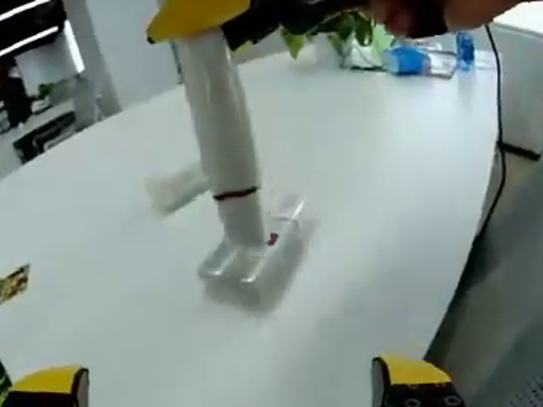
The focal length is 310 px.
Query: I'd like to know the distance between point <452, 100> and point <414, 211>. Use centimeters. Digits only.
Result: 45.9
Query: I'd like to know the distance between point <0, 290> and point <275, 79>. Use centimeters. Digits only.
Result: 90.6
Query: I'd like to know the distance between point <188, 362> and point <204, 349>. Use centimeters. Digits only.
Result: 1.6
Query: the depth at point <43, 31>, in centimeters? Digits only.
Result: 345.9
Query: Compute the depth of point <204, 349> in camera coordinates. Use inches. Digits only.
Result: 8.2
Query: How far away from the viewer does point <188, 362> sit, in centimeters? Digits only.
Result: 20.0
